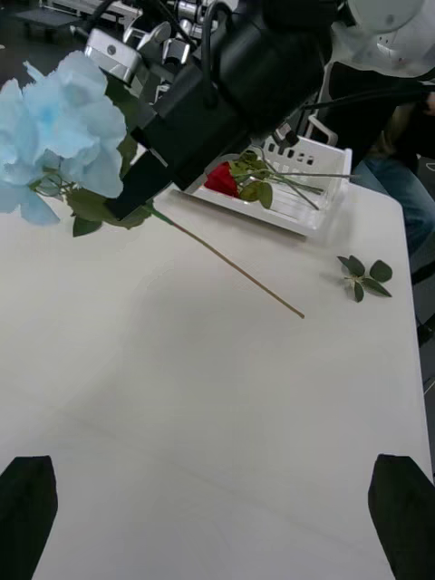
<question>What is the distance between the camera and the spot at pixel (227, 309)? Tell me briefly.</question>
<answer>54.0 cm from the camera.</answer>
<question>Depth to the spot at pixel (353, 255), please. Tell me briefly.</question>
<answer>I'd estimate 71.7 cm.</answer>
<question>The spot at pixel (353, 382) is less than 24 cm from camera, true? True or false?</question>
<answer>false</answer>
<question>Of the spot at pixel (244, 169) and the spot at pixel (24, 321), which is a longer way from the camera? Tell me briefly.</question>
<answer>The spot at pixel (244, 169), it's more distant.</answer>
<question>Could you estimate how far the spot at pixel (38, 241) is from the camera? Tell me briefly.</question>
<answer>About 57.0 cm from the camera.</answer>
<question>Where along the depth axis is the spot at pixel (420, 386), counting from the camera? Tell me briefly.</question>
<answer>50.3 cm.</answer>
